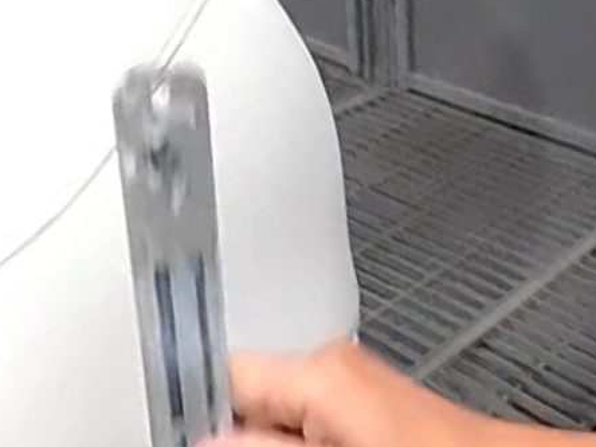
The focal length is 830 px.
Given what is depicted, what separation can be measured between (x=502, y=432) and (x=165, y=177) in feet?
0.55

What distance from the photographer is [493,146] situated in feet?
6.90

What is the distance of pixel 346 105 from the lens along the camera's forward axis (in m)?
2.37

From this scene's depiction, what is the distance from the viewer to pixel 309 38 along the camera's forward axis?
247.7 cm

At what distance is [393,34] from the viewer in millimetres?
2254

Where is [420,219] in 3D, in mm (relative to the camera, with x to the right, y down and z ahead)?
(272, -8, 1819)

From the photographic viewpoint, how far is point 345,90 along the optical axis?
2.43 meters

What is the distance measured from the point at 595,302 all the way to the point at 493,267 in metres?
0.22

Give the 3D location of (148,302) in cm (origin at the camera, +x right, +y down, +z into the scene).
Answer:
(-5.1, 2.8, 31.0)

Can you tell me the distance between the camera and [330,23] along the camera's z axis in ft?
7.89

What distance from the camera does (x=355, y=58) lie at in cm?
239.9

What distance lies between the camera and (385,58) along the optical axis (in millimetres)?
2315

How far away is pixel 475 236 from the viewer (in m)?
1.74

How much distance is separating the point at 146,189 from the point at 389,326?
1289mm

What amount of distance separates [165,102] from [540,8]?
1.72 metres

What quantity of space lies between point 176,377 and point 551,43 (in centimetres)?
171.7

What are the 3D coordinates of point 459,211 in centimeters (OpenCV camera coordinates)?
(36.1, -2.6, 182.8)
